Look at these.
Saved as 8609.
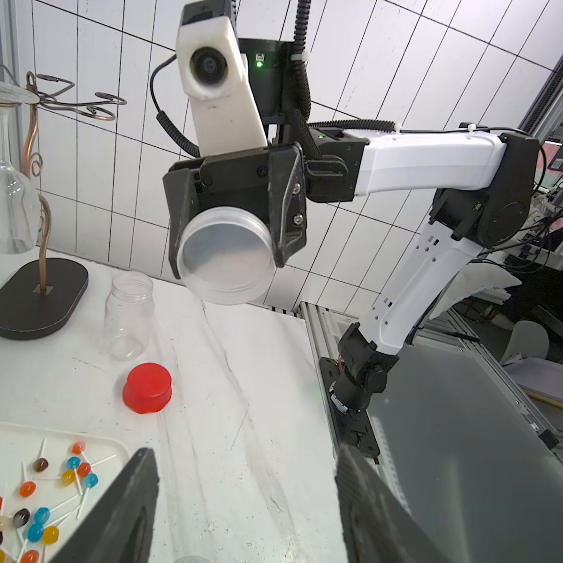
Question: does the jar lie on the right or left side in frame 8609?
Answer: left

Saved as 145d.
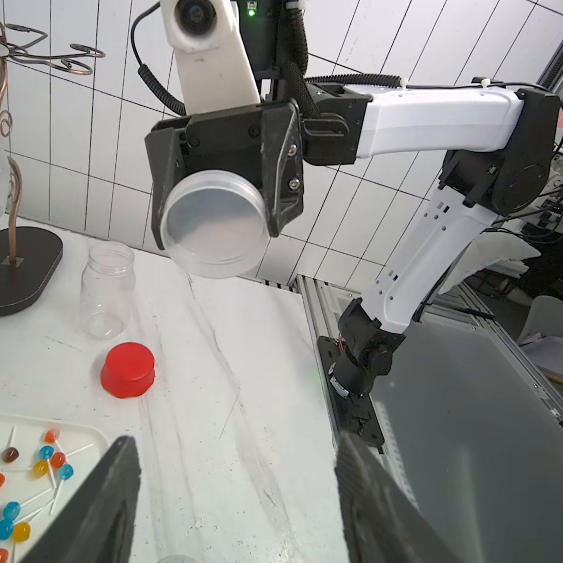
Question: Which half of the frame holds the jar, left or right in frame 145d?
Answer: left

